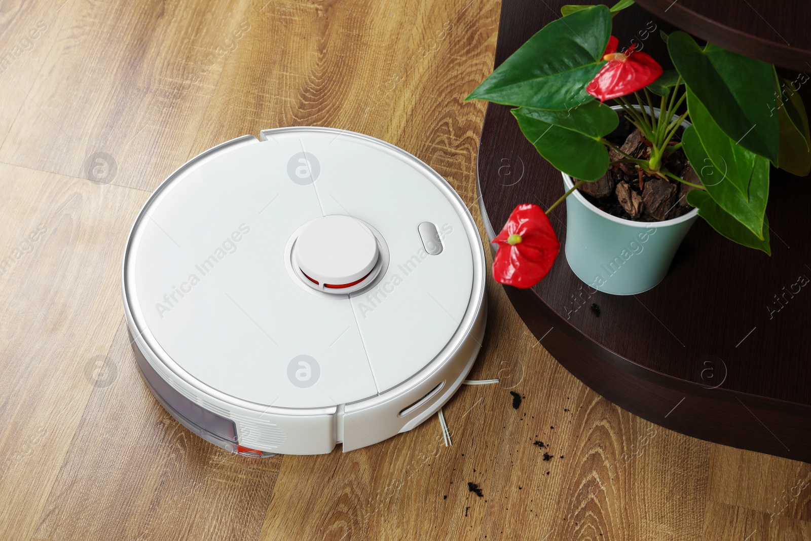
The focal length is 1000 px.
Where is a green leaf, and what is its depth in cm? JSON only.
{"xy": [553, 64], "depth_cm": 78.7}
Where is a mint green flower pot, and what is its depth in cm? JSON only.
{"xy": [620, 246], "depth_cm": 91.1}
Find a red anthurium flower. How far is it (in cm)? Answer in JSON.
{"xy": [525, 247], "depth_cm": 72.5}
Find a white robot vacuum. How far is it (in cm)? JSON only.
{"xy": [304, 293], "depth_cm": 107.4}
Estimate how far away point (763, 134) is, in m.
0.734
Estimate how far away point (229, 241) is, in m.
1.096
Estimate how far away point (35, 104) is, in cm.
137.5
